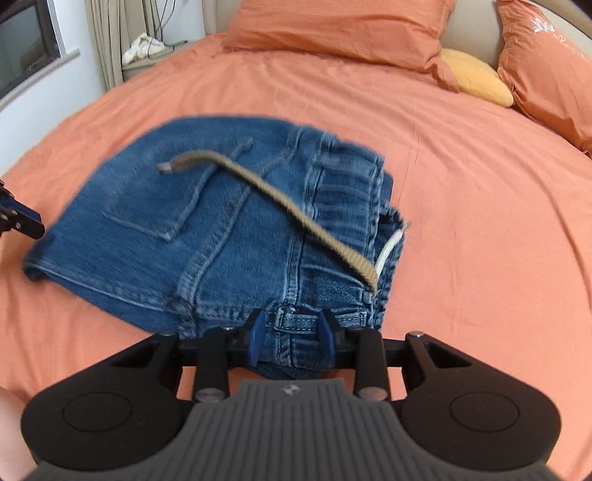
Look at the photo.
How much more distant from the viewpoint is the spot at pixel (74,150) than the spot at pixel (421,329)? A rough figure will do. Spell it out. Eighteen centimetres
Which is closer: the spot at pixel (491,271), the spot at pixel (268,300)? The spot at pixel (268,300)
How far into the scene is the spot at pixel (255,388), counting from the camera? A rough figure will do. Spell it out. Six centimetres
